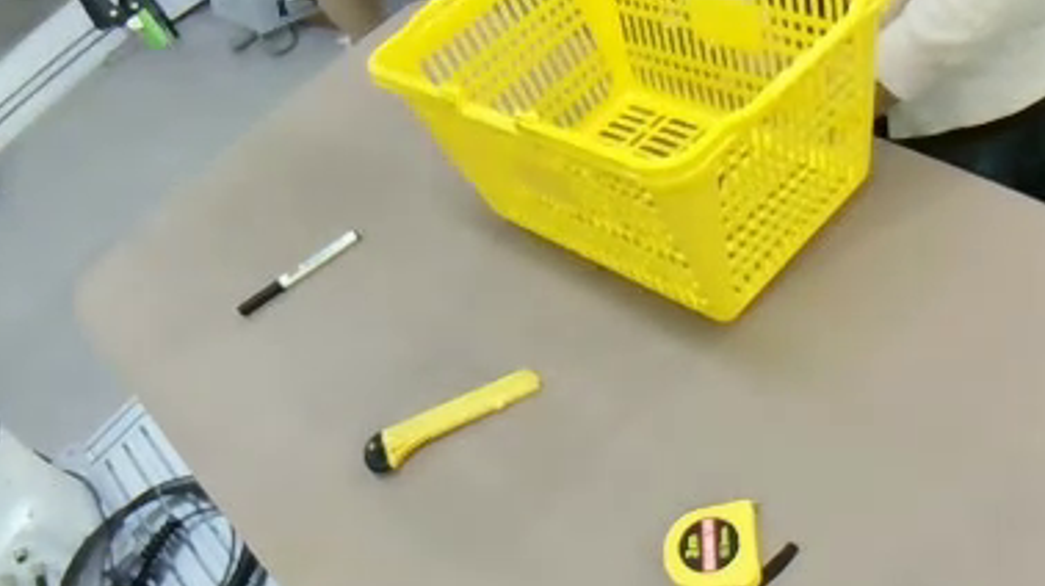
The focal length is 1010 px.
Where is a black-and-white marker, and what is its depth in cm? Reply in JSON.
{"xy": [297, 275], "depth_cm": 92.6}
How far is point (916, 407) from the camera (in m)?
0.645
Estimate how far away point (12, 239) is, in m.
3.190
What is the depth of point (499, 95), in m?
0.838
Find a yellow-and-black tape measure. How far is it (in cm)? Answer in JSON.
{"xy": [717, 554], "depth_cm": 60.7}
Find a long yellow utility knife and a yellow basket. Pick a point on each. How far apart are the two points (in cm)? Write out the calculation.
Long yellow utility knife: pixel (449, 424), depth: about 74.8 cm
Yellow basket: pixel (651, 84), depth: about 89.8 cm
Offset across the image: about 35.5 cm
Depth offset = 89.8 - 74.8 = 15.0 cm
Distance = sqrt(offset across the image^2 + depth offset^2) = sqrt(35.5^2 + 15.0^2) = 38.5 cm
